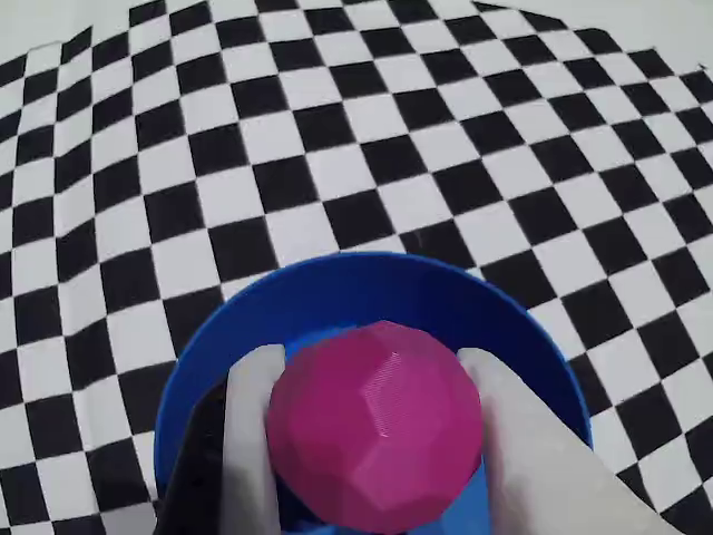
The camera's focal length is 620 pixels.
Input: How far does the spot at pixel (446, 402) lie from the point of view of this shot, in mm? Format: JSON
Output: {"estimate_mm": 83}
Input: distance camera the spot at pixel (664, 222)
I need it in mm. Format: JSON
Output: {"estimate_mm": 211}
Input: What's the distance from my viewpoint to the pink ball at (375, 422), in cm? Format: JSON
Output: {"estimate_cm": 7.7}
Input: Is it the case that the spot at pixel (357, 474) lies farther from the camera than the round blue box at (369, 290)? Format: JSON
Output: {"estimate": false}
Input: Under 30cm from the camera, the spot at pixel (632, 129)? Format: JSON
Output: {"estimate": true}
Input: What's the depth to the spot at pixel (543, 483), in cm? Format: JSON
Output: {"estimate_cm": 7.4}
